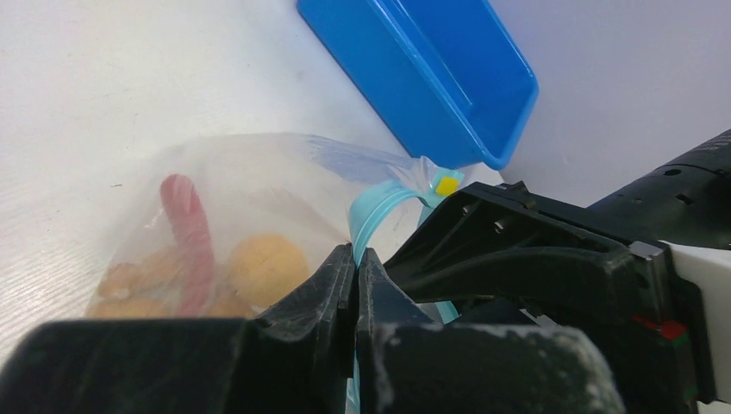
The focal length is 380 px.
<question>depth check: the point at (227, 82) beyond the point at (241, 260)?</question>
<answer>yes</answer>
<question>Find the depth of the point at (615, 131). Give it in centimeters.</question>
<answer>The camera is 66.9 cm from the point at (615, 131).</answer>
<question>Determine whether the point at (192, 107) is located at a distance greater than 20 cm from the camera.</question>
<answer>yes</answer>
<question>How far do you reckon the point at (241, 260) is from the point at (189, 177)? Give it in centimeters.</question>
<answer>The distance is about 9.8 cm.</answer>
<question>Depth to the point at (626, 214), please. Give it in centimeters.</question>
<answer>Around 14.8 cm.</answer>
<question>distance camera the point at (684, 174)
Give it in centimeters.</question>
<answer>Close to 15.6 cm.</answer>
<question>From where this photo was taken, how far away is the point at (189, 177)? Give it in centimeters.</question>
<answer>Close to 36.4 cm.</answer>
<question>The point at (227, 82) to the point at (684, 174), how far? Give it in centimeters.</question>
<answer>Straight line: 41.8 cm.</answer>
